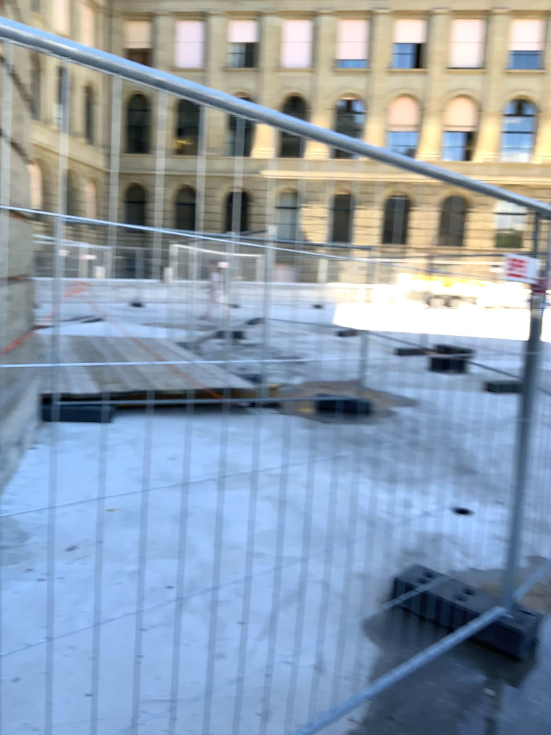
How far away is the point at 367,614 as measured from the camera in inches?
119

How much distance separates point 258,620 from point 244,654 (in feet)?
0.83

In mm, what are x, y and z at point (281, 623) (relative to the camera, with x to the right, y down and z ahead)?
(21, 1196, 2871)

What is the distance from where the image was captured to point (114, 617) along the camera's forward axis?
2822 mm

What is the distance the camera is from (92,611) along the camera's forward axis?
9.39ft

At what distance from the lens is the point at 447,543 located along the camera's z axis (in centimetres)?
377

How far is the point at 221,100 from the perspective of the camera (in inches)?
52.6

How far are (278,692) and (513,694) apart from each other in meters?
0.96

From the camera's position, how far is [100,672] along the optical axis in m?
2.46

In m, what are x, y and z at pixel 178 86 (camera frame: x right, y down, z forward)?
(-0.21, -0.60, 1.34)

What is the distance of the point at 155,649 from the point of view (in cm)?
262

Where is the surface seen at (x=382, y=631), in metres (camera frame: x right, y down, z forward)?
(0.49, 1.24, 2.89)

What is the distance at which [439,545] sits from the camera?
12.3 ft

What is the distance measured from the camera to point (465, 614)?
116 inches
